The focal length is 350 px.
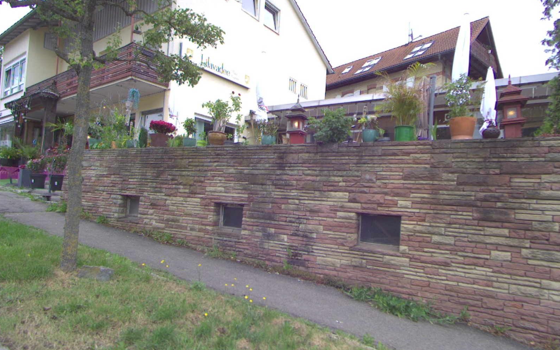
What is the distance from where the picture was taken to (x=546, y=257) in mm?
4173

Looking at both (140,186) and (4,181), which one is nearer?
(140,186)

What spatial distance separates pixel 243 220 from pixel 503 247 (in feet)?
17.4

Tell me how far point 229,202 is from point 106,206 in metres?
3.97

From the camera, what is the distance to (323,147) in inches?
237

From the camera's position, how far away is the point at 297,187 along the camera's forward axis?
6193 millimetres

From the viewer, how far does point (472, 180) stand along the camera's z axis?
4.74 metres

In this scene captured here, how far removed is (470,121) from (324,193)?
247 cm

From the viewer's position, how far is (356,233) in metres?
5.55

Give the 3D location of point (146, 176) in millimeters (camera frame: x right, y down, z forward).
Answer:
(-3121, 45, 8301)

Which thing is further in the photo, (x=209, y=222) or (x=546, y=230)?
(x=209, y=222)

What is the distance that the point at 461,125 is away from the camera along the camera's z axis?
496 cm

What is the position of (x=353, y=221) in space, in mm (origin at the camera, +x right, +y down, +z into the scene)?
(1203, 730, 5561)

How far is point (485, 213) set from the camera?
456 cm

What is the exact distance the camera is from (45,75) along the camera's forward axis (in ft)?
61.8

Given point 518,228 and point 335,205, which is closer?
point 518,228

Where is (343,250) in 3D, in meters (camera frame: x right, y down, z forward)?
(1.04, 1.20, 5.59)

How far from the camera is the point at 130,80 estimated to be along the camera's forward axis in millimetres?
11780

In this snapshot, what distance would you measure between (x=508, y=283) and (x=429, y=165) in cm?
185

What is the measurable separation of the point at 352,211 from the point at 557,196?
274 centimetres

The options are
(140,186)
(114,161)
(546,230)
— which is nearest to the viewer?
(546,230)

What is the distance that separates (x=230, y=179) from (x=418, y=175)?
3.61 m

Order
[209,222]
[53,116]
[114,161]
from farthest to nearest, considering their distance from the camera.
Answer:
[53,116] > [114,161] > [209,222]
